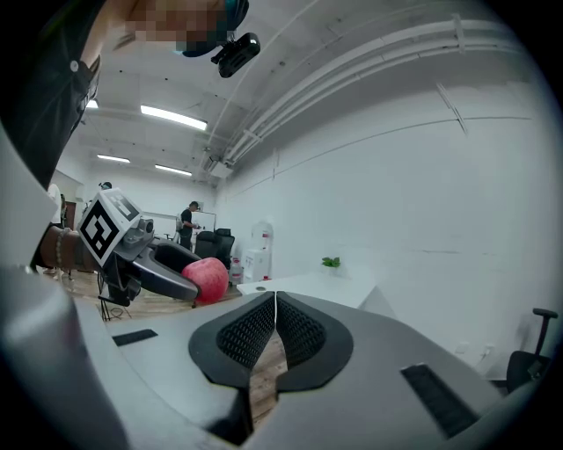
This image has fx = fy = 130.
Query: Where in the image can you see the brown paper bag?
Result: I can't spot any brown paper bag.
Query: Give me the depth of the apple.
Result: about 0.18 metres
